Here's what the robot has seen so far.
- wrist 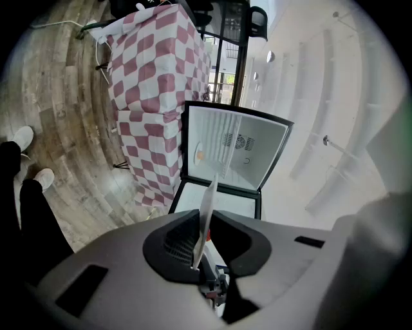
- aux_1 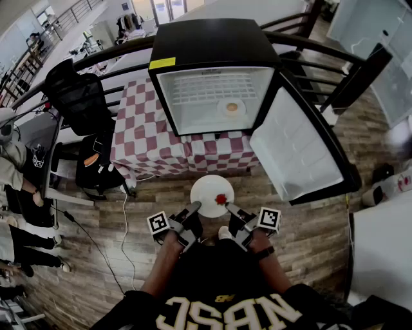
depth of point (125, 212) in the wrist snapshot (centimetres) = 90.0
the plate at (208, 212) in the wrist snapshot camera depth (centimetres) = 9.8
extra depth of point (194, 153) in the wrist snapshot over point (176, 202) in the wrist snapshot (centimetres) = 11.4
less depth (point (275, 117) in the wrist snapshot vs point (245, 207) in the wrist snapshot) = point (275, 117) in the wrist snapshot
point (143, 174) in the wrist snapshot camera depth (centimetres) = 51.3
